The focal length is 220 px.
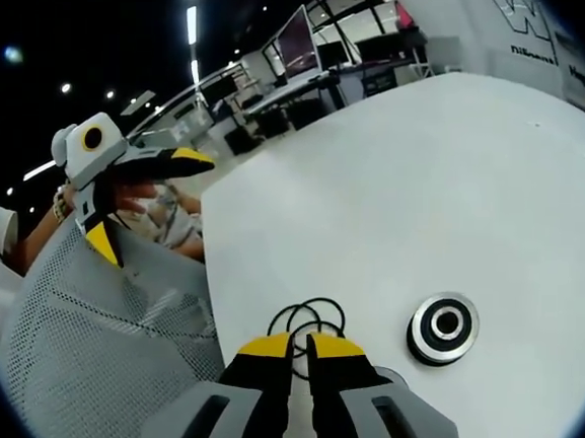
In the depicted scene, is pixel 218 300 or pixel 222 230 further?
pixel 222 230

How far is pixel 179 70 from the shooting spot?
10.834 feet

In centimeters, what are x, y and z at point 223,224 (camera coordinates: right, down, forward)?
(-10.2, 0.8, 30.6)

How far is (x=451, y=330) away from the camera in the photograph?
0.08 metres

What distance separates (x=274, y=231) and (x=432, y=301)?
17.8cm

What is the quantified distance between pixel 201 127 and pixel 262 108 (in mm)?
4914

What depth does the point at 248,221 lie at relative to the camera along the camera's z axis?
28.1 centimetres

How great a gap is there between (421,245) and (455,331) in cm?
8.2

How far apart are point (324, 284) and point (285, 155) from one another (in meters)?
0.31

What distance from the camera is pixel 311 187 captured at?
279 millimetres

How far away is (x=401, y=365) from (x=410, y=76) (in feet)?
8.04

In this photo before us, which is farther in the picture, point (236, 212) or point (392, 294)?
point (236, 212)

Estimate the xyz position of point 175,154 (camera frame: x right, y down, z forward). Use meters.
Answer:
(-0.116, -0.065, 0.185)

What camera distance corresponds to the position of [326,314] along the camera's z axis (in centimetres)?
14.2

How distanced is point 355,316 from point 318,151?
294 mm

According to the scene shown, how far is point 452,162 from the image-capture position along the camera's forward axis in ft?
0.65

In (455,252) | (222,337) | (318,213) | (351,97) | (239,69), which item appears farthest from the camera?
(239,69)

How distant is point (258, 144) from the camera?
3.55 m

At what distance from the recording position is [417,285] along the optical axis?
0.13 m

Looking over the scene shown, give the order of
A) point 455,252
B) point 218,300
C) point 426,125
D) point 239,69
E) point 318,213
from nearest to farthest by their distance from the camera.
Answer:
point 455,252 < point 218,300 < point 318,213 < point 426,125 < point 239,69

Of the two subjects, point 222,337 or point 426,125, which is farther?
point 426,125

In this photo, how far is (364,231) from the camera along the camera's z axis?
185 millimetres

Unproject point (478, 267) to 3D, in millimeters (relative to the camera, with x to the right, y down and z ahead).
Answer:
(134, 34, 109)
